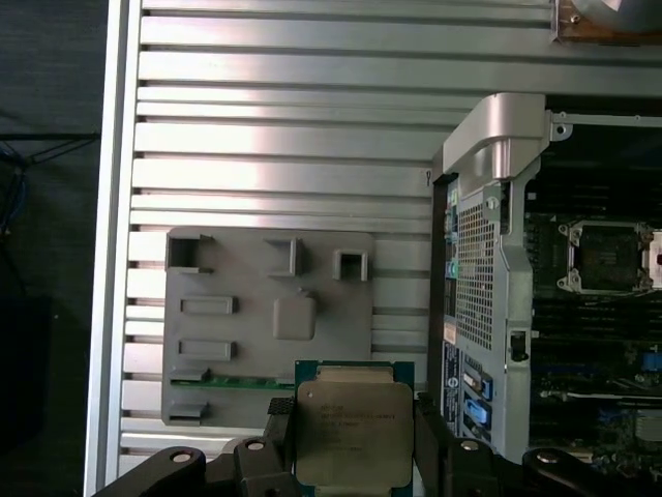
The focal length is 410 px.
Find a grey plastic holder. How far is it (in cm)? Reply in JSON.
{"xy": [261, 300], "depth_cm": 43.2}
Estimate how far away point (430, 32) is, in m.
0.45
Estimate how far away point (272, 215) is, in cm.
44.2
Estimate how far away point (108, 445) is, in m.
0.44
